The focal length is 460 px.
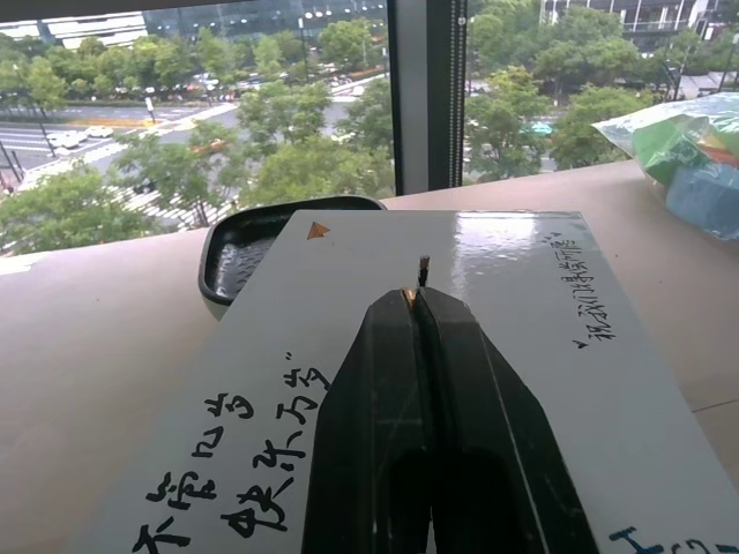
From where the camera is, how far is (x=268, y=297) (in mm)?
142

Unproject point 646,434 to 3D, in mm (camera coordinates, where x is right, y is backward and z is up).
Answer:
(56, -92, -32)

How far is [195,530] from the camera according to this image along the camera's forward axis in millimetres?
78

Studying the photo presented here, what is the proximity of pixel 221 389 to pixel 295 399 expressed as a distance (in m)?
0.019

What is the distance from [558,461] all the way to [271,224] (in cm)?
37.0

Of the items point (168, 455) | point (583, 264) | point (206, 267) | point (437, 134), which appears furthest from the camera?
point (437, 134)

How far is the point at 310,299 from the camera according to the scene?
0.461 feet

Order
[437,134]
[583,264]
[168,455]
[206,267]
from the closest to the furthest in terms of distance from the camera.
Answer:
[168,455] → [583,264] → [206,267] → [437,134]

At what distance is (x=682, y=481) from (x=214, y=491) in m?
0.089

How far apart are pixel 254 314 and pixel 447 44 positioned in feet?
2.061

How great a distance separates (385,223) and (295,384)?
0.288 feet

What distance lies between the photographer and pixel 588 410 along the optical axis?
97 mm

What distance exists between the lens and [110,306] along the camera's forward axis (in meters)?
0.368

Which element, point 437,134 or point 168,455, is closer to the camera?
point 168,455

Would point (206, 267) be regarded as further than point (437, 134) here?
No

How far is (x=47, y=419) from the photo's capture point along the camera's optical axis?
0.270 meters

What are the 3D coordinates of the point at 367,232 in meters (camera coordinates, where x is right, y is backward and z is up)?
(-0.003, -0.174, 0.018)

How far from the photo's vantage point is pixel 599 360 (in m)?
0.112

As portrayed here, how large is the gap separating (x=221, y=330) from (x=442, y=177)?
0.653 m

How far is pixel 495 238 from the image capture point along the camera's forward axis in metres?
0.165

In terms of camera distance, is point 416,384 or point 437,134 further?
point 437,134

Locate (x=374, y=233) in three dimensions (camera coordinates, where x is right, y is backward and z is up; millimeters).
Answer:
(0, -173, 18)

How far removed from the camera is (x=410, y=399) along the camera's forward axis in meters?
0.064
